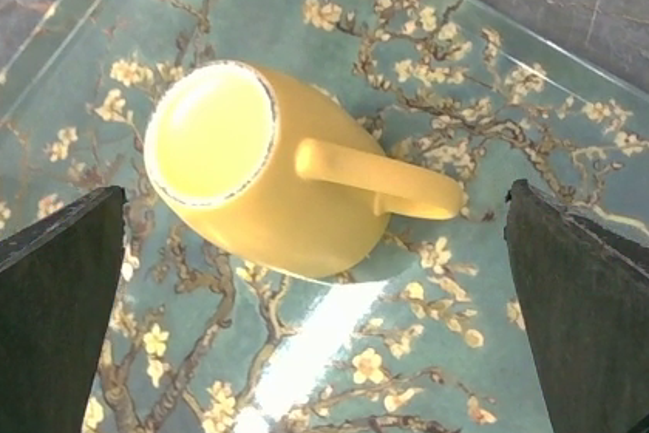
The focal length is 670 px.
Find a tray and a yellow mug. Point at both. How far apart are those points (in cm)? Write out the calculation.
Tray: at (285, 384), depth: about 30.9 cm
Yellow mug: at (277, 177), depth: about 23.5 cm
Offset across the image: about 10.2 cm
Depth offset = 30.9 - 23.5 = 7.4 cm
Straight-line distance = sqrt(offset across the image^2 + depth offset^2) = sqrt(10.2^2 + 7.4^2) = 12.6 cm
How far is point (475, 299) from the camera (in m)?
0.290
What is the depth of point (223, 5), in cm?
39.3
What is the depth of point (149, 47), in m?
0.404
